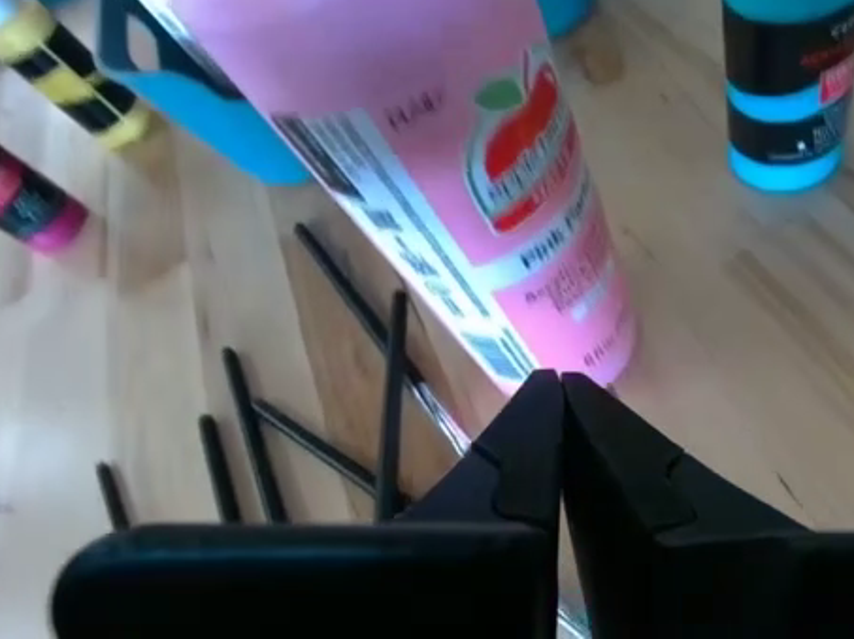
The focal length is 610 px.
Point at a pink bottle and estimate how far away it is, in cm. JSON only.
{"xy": [462, 168], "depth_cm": 9.8}
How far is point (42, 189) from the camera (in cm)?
30.0
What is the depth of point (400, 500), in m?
0.180
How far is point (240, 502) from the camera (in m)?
0.199
